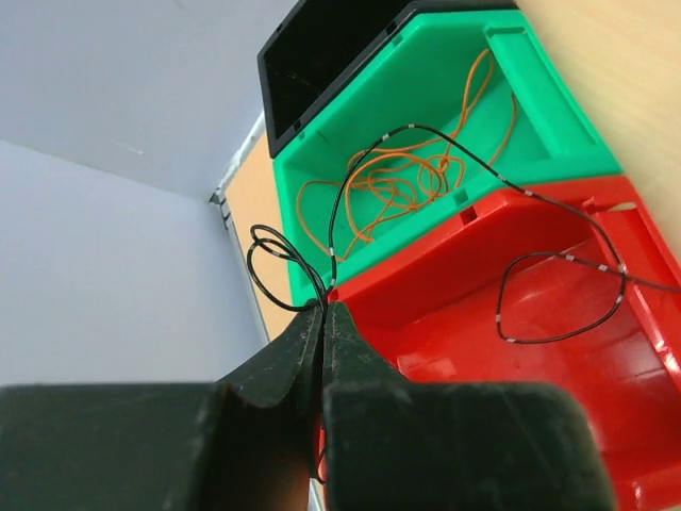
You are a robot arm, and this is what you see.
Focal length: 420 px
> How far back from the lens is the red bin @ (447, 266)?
Approx. 21.3 cm.
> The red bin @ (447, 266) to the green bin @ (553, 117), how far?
Approx. 8.9 cm.
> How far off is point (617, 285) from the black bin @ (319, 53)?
Approx. 29.5 cm.
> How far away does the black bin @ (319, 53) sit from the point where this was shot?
Approx. 36.2 cm.
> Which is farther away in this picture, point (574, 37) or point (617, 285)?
Point (574, 37).
